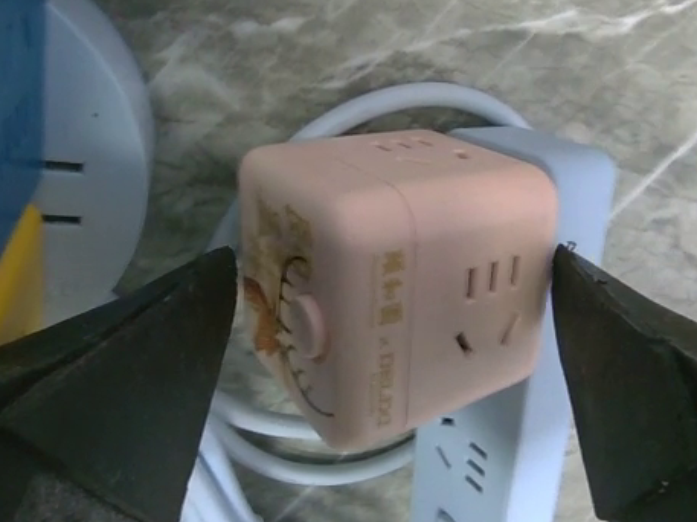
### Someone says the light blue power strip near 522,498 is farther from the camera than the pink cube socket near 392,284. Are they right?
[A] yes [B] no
A

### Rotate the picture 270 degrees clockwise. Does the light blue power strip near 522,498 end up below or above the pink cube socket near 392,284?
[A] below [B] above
B

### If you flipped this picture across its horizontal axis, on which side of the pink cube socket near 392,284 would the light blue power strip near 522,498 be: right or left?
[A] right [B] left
A

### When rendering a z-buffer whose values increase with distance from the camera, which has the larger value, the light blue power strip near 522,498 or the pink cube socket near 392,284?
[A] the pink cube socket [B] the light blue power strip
B

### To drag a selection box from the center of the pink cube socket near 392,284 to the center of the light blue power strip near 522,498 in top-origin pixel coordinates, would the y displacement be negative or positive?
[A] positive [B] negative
A

